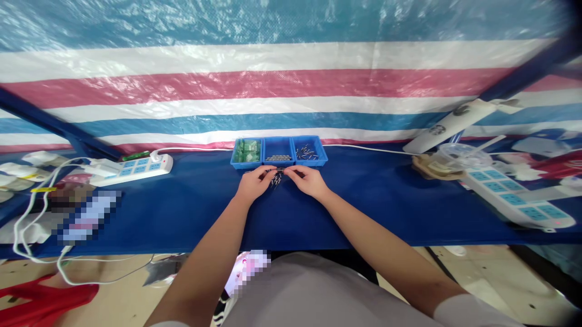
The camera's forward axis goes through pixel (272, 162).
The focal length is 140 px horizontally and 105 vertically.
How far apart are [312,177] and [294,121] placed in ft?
0.814

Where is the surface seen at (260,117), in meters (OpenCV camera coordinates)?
(-0.036, -0.183, 0.436)

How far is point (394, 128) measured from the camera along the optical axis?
450 mm

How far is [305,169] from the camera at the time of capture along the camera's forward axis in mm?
363

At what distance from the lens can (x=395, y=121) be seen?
0.424 metres

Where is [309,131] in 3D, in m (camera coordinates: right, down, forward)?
(0.133, -0.141, 0.503)

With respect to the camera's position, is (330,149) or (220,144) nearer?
(220,144)

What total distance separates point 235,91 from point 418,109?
500mm

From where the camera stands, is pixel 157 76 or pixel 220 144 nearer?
pixel 157 76

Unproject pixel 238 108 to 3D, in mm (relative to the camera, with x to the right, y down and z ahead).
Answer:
(-95, -199, 403)

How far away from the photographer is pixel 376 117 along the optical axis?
1.382 feet

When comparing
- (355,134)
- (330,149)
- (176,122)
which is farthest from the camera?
(330,149)

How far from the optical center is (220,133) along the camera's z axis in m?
0.496

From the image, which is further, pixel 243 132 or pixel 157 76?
pixel 243 132

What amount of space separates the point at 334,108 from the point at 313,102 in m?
0.071

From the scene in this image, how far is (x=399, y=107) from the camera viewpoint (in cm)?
38.6

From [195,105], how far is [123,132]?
28.0 centimetres

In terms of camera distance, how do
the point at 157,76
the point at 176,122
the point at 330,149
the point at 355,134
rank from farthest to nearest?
the point at 330,149
the point at 355,134
the point at 176,122
the point at 157,76

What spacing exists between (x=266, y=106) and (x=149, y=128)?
0.370 meters

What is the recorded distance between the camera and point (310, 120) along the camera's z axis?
0.456 metres

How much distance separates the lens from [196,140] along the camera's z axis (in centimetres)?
49.9

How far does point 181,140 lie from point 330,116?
0.516 m

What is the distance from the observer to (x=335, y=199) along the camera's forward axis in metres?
0.327
